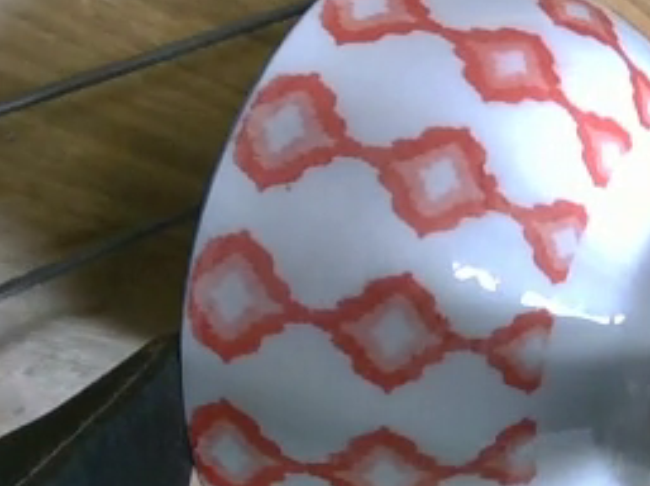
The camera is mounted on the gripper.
far object the point at <97, 160> vs the point at <279, 193>	the point at <97, 160>
the point at <59, 297> depth	20.7 cm
depth of the point at <120, 198>	20.8 cm
closer to viewer the point at <314, 77> vs the point at <34, 122>	the point at <314, 77>
the point at <26, 403> camera distance	20.9 cm
the point at <59, 297> distance from the point at <34, 122>	3.5 cm
3D distance between the point at <314, 77> and the point at <26, 403>	10.7 cm
